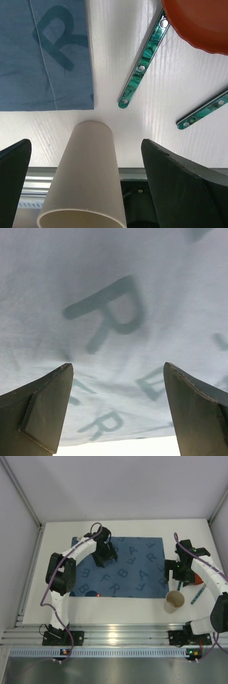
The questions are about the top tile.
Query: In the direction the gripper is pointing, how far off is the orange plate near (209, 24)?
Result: Still 0.09 m.
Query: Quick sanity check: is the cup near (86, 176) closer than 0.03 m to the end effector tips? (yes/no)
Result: No.
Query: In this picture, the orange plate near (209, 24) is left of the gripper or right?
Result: Confirmed: right.
